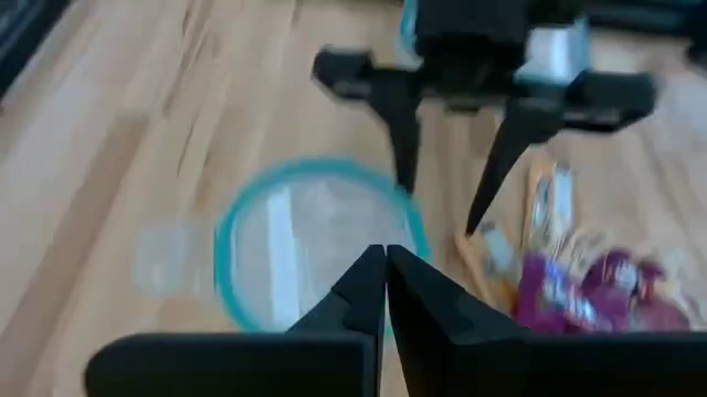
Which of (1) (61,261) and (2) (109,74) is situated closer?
(1) (61,261)

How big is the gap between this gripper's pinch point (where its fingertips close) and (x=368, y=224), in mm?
176

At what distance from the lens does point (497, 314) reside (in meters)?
0.065

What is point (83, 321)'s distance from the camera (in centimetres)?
22.7

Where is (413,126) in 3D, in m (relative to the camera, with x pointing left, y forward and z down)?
(-0.034, 0.210, -0.044)

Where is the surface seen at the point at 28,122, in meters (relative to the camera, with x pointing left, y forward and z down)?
(0.273, 0.294, -0.065)

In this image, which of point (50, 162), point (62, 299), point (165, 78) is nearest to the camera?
point (62, 299)

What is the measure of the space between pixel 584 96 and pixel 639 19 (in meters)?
0.425

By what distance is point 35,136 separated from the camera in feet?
0.949

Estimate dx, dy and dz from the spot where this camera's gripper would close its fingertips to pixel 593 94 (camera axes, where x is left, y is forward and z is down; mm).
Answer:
(-105, 63, -71)

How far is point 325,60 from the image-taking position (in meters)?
0.213

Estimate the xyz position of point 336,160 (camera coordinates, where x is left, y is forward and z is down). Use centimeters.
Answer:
(1.7, 31.2, -3.6)

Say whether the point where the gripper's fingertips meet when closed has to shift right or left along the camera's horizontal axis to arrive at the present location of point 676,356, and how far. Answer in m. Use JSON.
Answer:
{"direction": "right", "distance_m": 0.022}

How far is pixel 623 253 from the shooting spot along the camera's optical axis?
0.295 meters

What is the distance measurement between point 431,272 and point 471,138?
0.286m

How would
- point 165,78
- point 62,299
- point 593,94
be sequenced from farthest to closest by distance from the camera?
1. point 165,78
2. point 62,299
3. point 593,94

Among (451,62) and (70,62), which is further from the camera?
(70,62)

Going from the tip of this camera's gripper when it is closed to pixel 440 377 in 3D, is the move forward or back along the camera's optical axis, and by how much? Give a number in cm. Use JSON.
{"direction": "back", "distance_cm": 4.7}

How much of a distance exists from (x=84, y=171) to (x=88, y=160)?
0.011m

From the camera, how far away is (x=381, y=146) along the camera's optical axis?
327 mm

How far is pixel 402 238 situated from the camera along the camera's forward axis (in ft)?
0.928

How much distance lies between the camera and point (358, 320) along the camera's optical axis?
0.202 ft

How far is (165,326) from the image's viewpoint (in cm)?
23.1

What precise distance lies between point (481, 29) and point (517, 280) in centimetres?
18.0

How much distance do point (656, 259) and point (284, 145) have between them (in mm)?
333

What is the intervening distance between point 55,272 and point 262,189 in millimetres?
149

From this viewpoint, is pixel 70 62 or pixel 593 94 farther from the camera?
pixel 70 62
